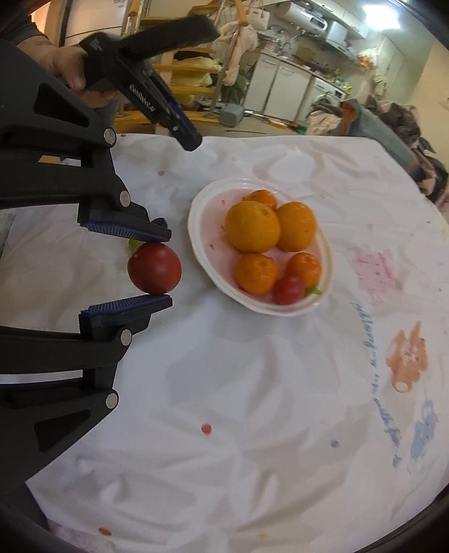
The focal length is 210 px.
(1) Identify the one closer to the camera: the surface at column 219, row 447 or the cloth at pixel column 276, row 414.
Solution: the surface at column 219, row 447
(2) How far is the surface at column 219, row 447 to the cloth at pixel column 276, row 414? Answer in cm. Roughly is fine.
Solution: 6 centimeters
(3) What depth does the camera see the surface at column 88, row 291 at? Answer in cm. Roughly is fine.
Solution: 17 centimeters
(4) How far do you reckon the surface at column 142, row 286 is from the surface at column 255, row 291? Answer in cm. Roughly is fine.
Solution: 12 centimeters
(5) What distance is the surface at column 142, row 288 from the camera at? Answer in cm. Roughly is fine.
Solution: 12 centimeters
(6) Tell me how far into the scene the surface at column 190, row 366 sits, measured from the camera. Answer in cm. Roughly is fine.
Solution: 17 centimeters
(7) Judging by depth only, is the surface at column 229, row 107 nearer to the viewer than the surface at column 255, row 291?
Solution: no
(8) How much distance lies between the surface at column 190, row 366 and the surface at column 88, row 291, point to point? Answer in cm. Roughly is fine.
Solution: 11 centimeters
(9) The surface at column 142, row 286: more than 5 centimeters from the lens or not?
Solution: yes
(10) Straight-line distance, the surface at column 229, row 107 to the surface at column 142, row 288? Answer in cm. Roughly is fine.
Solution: 210 centimeters
